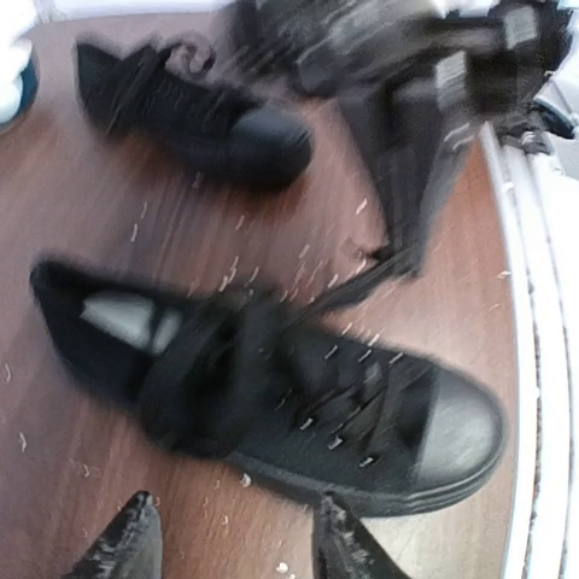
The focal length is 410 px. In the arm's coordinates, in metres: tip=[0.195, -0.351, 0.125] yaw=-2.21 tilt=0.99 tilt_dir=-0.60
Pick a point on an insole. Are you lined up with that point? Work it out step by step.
Insole: at (121, 314)
Going straight down, the gripper lands at: (249, 522)
Error right in the image ~ -0.061 m
Error up in the image ~ 0.093 m
Image right, in the arm's axes = (cos(yaw), sin(yaw)) = (cos(-2.21), sin(-2.21)) = (-0.597, -0.803)
Image up, in the arm's axes = (-sin(yaw), cos(yaw)) = (0.803, -0.597)
Move = error right * image right + error up * image up = -0.061 * (-0.597, -0.803) + 0.093 * (0.803, -0.597) = (0.111, -0.007) m
Goal = tip + move = (0.195, -0.351) + (0.111, -0.007) = (0.306, -0.358) m
Length of the move = sqrt(0.111**2 + (-0.007)**2) = 0.111 m
Lined up (within 0.02 m)? 0.111 >= 0.02, so no
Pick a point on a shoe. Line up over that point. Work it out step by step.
Shoe: at (230, 138)
Going straight down, the gripper lands at: (249, 522)
Error right in the image ~ -0.008 m
Error up in the image ~ 0.239 m
Image right, in the arm's axes = (cos(yaw), sin(yaw)) = (cos(-2.21), sin(-2.21)) = (-0.597, -0.803)
Image up, in the arm's axes = (-sin(yaw), cos(yaw)) = (0.803, -0.597)
Move = error right * image right + error up * image up = -0.008 * (-0.597, -0.803) + 0.239 * (0.803, -0.597) = (0.197, -0.136) m
Goal = tip + move = (0.195, -0.351) + (0.197, -0.136) = (0.392, -0.487) m
Length of the move = sqrt(0.197**2 + (-0.136)**2) = 0.239 m
Lined up to begin with (within 0.02 m)? 0.239 >= 0.02, so no
